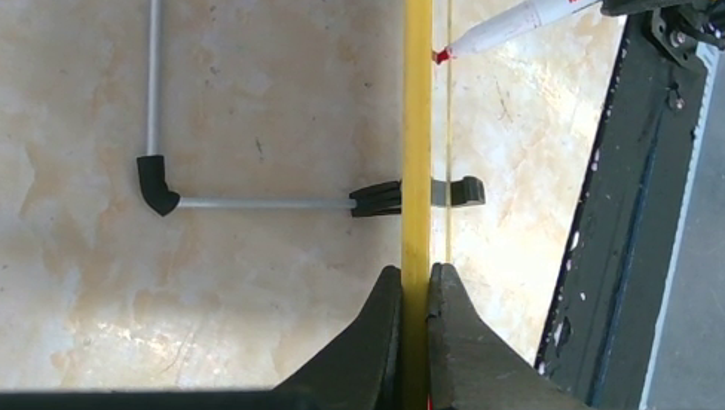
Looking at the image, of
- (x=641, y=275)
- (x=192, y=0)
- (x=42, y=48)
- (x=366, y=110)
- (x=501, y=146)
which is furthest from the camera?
(x=641, y=275)

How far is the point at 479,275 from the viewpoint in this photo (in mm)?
387

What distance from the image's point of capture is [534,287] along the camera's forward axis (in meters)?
0.415

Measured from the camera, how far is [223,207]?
297 millimetres

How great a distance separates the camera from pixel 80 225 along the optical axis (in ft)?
0.865

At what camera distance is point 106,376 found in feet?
0.877

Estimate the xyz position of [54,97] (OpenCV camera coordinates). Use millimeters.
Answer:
(-119, -42, 259)

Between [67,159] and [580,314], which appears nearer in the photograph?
[67,159]

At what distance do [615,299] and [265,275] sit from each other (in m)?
0.283

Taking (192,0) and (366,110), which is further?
(366,110)

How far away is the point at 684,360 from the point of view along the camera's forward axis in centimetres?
51.2

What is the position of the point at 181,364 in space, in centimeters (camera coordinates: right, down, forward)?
(-7.7, 6.9, 28.5)

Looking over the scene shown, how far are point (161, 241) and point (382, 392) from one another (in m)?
0.220

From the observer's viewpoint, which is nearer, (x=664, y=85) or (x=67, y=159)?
(x=67, y=159)

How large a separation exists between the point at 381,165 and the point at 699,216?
13.35 inches

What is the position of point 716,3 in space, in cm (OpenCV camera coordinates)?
(32.4, -18.4, 55.5)

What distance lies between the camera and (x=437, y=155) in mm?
371

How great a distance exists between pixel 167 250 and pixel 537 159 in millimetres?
249

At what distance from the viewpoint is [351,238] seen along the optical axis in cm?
33.5

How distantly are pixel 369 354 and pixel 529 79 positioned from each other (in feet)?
1.183

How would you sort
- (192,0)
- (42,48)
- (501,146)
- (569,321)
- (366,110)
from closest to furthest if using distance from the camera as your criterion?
(42,48) < (192,0) < (366,110) < (501,146) < (569,321)

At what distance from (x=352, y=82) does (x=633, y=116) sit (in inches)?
10.32

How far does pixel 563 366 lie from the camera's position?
0.428m
